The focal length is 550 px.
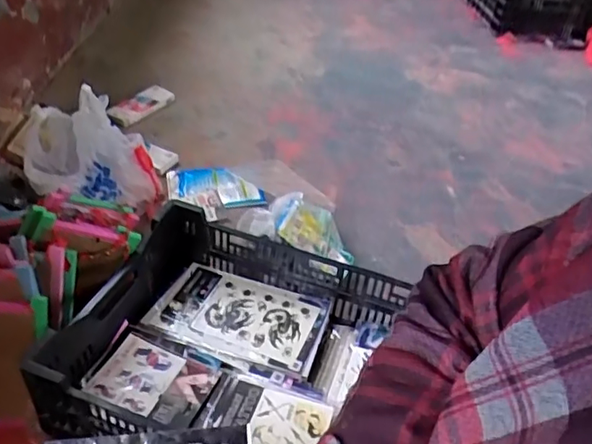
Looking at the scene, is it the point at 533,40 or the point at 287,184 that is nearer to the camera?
the point at 287,184

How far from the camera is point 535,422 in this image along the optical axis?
9.28 inches

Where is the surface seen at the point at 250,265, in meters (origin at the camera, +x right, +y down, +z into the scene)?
(-0.085, 0.081, 1.034)

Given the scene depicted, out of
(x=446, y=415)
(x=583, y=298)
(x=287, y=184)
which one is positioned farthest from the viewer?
(x=287, y=184)

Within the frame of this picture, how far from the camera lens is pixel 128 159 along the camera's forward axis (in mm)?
1270

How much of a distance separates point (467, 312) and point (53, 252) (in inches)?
27.61

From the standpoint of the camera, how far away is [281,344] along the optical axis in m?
0.93

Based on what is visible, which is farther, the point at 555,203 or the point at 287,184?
the point at 555,203

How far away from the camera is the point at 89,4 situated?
2.33 meters

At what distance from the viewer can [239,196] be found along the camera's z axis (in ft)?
4.55

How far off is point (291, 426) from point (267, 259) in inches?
12.63

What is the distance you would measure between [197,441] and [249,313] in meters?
0.62

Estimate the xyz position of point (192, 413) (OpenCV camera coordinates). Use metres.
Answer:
(-0.153, 0.284, 0.817)

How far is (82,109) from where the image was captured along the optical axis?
1.04 m

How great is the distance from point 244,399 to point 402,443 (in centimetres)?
59.1

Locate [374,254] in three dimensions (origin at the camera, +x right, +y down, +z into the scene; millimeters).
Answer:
(172, 72, 1217)

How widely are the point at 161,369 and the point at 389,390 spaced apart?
638 mm

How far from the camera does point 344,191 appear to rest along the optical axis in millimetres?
1435

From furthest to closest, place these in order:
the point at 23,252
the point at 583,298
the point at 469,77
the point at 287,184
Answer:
the point at 469,77
the point at 287,184
the point at 23,252
the point at 583,298

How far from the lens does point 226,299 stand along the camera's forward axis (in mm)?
1000

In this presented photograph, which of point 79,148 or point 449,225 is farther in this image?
point 449,225

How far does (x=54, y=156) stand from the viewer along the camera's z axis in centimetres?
114.0

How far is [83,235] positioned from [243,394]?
35.8 cm
